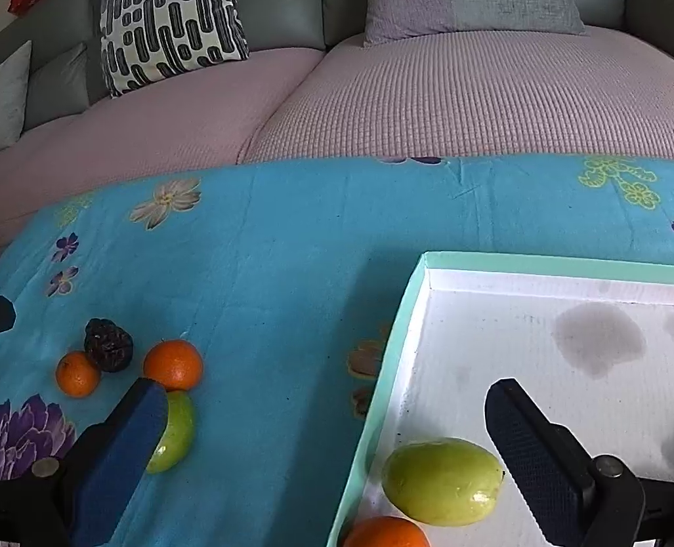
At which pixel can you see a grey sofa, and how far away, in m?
(457, 114), 0.402 m

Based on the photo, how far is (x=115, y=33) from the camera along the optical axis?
0.726 meters

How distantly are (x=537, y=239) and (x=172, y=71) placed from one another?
82.8 cm

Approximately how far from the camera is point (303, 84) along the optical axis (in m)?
0.589

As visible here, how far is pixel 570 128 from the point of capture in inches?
14.05

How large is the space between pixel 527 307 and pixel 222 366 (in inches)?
7.62

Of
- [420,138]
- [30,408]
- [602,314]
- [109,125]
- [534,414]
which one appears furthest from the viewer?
[109,125]

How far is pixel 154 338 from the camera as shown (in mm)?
274

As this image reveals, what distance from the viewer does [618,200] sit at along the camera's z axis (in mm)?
264

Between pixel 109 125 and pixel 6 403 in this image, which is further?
pixel 109 125

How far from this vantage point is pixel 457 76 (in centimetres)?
45.8

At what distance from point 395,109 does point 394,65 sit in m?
0.151

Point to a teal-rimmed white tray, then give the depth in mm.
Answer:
(615, 271), 197 mm

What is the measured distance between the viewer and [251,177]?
0.384 m

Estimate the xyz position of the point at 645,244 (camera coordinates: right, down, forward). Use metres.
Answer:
(0.224, -0.020, 0.229)

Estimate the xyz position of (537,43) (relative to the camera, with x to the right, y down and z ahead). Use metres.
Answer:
(0.319, -0.359, 0.500)

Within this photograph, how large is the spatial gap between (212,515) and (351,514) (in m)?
0.080

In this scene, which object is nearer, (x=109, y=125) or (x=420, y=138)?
(x=420, y=138)

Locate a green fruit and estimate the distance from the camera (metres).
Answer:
(440, 482), 0.139 metres

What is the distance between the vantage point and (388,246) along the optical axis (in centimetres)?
28.6
